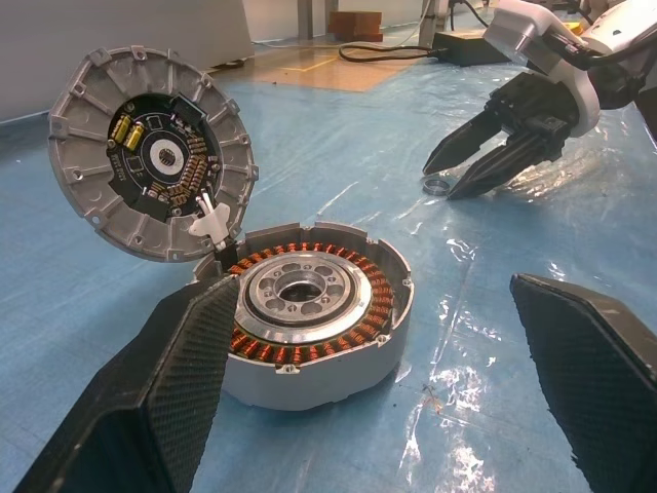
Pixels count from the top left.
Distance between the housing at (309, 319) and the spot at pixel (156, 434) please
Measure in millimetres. 94
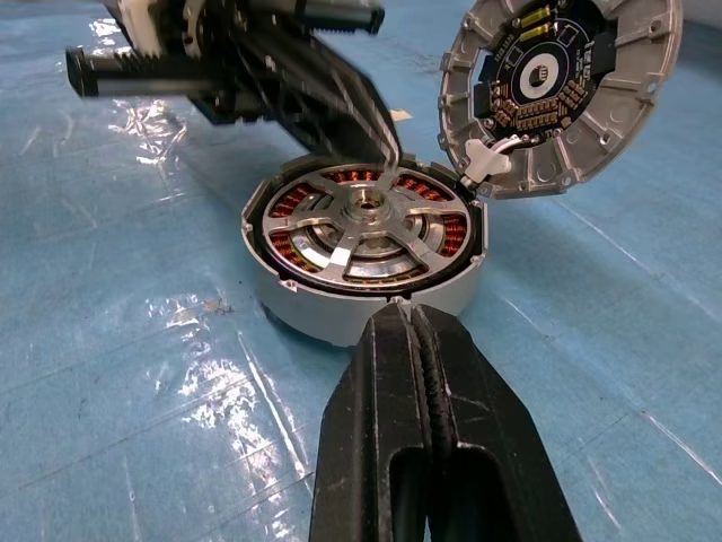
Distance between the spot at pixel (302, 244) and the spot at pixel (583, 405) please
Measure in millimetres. 113
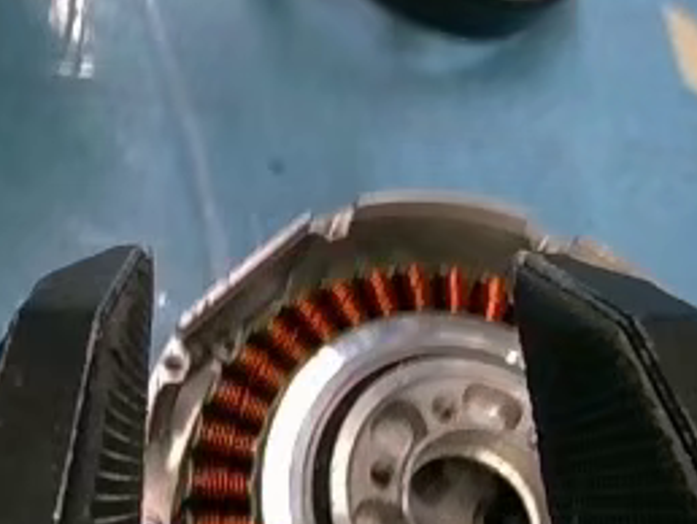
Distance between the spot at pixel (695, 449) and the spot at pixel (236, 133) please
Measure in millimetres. 140
